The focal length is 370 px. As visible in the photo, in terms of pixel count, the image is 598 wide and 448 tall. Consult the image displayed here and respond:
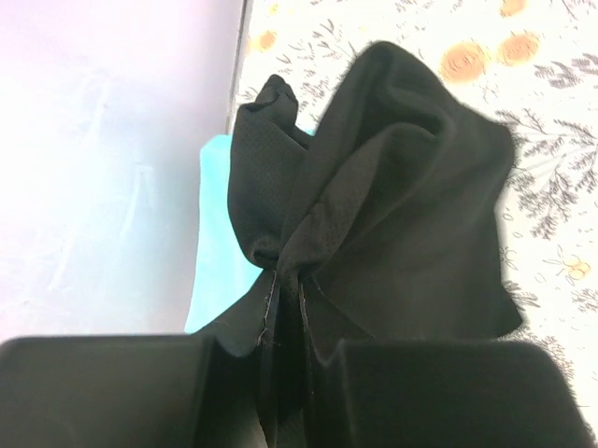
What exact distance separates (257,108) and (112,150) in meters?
0.28

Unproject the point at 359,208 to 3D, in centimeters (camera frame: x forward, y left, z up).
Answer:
(15.9, -2.9, 0.8)

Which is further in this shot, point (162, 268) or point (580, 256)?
point (162, 268)

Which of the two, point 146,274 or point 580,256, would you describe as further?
point 146,274

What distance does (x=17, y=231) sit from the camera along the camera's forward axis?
11.64 inches

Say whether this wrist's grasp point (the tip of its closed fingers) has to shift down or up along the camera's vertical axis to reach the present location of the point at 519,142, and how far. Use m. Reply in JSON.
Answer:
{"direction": "up", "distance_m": 0.083}

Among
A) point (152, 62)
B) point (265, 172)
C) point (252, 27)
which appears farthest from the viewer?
point (252, 27)

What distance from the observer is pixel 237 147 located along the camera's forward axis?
0.13 metres

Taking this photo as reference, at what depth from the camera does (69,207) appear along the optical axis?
1.078 feet

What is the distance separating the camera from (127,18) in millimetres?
361

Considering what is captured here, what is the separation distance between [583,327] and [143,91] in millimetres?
435

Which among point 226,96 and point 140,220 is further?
point 226,96

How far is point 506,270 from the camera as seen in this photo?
0.27 meters

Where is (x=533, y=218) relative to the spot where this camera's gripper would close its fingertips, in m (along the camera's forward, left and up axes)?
(0.118, -0.180, 0.024)

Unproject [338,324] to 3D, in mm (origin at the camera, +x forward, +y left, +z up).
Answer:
(86, -11, -23)

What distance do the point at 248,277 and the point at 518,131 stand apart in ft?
0.87

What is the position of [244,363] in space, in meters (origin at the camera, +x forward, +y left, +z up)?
(0.055, 0.007, -0.020)

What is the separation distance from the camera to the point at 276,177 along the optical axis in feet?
0.44

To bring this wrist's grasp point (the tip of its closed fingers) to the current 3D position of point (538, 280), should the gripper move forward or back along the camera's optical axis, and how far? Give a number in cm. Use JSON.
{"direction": "forward", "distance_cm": 11.3}

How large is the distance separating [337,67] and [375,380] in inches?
14.94

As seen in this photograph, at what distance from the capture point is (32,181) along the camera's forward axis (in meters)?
0.30

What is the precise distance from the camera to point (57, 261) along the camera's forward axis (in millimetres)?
323

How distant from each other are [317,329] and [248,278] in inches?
11.46

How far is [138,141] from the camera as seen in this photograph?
1.255 ft

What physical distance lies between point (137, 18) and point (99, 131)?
12.8cm

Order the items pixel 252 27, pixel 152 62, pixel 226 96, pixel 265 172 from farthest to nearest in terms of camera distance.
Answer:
pixel 226 96
pixel 252 27
pixel 152 62
pixel 265 172

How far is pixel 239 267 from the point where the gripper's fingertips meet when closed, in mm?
233
